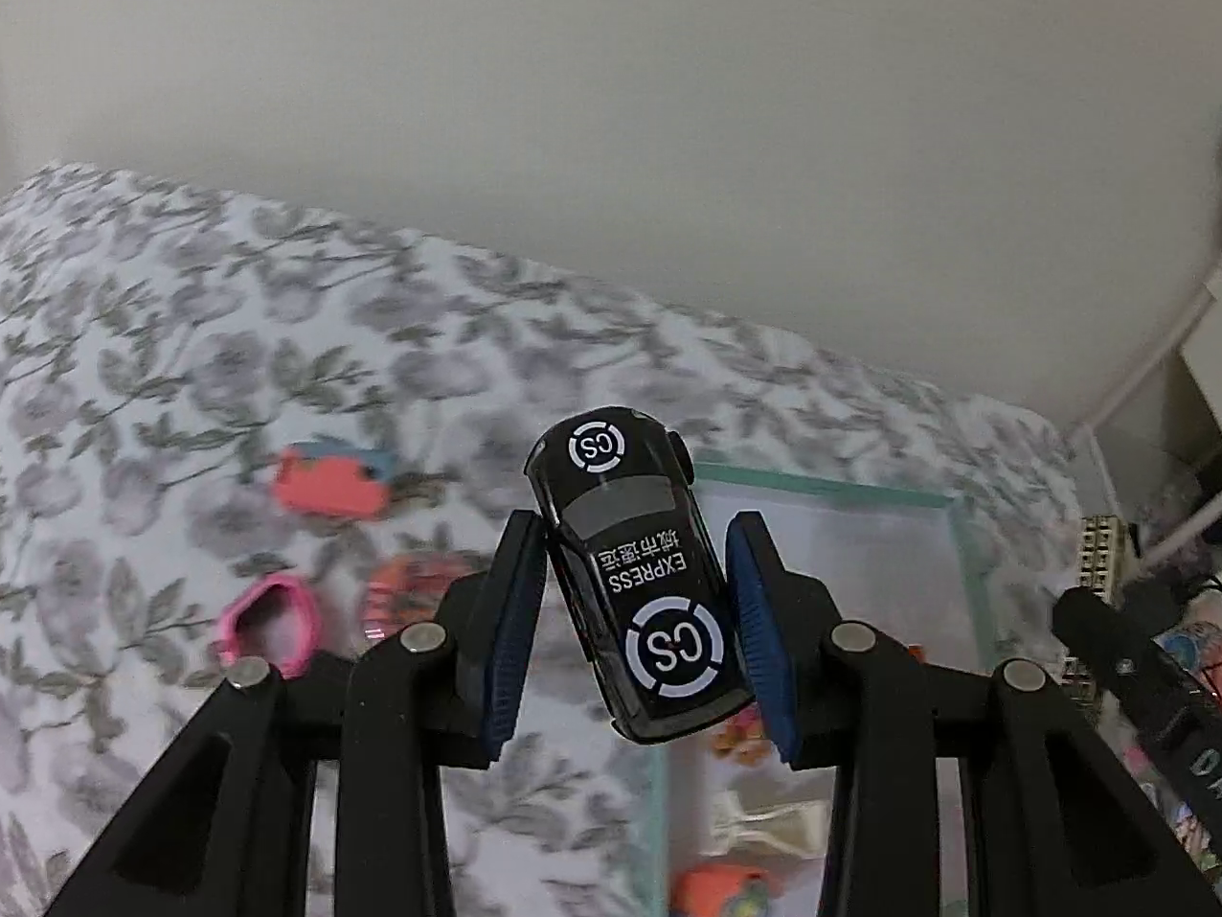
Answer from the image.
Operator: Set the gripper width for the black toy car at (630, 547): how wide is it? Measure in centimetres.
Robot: For the black toy car at (630, 547), the width is 3.1 centimetres.
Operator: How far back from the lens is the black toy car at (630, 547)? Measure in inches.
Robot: In this image, the depth of the black toy car at (630, 547) is roughly 4.2 inches.
